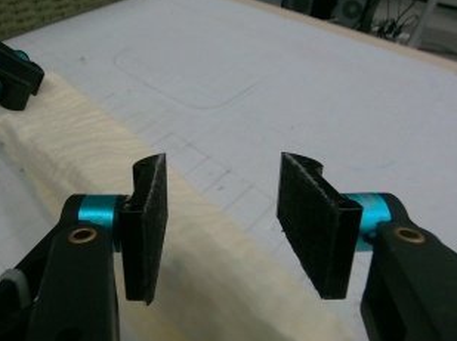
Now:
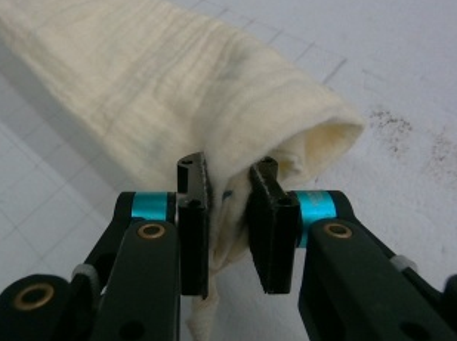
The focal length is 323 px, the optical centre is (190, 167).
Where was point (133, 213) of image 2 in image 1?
on the gripper
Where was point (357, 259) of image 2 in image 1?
on the gripper
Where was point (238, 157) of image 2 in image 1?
out of view
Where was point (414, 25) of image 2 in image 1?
hidden
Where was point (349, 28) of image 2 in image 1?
hidden
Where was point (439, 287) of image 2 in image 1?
out of view
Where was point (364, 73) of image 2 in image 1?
hidden
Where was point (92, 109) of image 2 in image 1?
hidden
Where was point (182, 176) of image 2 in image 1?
on the gripper
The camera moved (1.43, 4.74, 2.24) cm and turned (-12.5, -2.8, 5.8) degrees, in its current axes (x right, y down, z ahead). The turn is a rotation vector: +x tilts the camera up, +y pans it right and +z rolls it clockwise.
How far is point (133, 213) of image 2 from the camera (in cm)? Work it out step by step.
Same point in image 1: it moves with the camera, so can't triangulate
Depth by eye ≈ 7.8 cm
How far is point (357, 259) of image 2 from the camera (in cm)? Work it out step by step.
Same point in image 1: it moves with the camera, so can't triangulate
Depth by eye ≈ 5.8 cm
